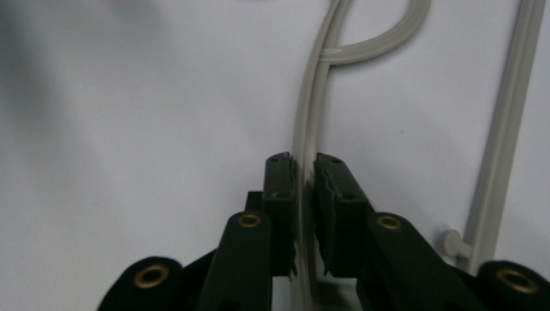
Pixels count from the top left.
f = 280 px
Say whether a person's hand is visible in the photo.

No, there is no person's hand in view.

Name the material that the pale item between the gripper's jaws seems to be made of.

Smooth plastic

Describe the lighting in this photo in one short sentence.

The lighting is dim and soft, with a darker shadow on the left.

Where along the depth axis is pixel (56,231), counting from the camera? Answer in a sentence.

I'd say 11.0 centimetres.

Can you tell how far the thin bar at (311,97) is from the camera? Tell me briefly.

Close to 13.1 centimetres.

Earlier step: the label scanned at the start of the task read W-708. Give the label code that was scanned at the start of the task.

W-708

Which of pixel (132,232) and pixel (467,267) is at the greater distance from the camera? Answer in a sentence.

Pixel (132,232) is further.

